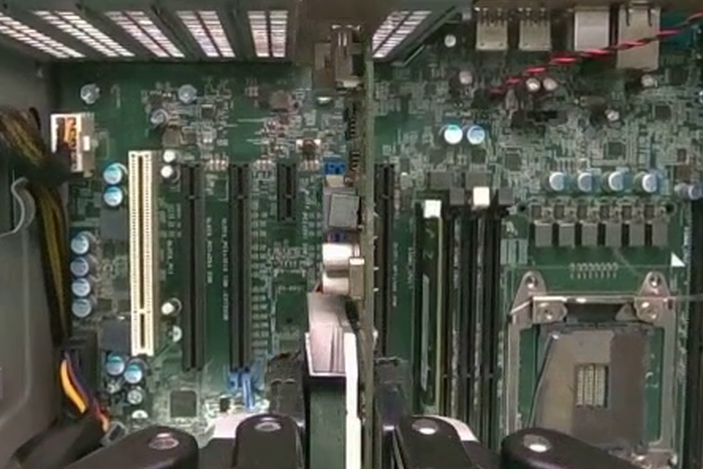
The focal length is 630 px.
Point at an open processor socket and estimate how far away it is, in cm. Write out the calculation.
Position in the image: (591, 373)
Edges: (507, 372), (673, 372)
Size in the image = 673 - 507 = 166 px
True size ≈ 7.6 cm
Distance = focal length · true size / size in the image = 630 · 7.6 / 166 = 28.8 cm
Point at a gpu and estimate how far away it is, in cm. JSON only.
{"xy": [330, 373], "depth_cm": 13.4}
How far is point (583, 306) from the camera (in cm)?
27.4
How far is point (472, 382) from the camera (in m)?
0.273
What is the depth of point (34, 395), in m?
0.249
